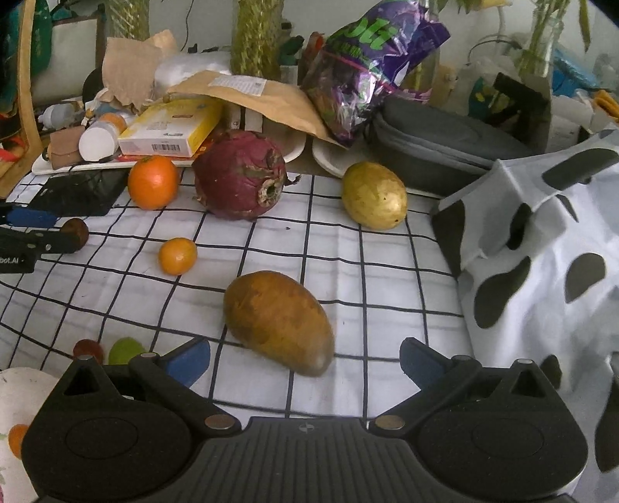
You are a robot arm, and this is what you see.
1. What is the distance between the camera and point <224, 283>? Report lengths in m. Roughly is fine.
Around 0.21m.
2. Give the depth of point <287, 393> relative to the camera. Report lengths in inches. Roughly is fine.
Around 6in.
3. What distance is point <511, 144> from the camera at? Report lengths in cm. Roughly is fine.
Around 25cm.
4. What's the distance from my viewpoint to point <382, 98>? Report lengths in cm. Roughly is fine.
Around 28cm.
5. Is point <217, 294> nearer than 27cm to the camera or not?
Yes.
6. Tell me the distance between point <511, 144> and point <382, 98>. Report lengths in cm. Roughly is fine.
Around 16cm.
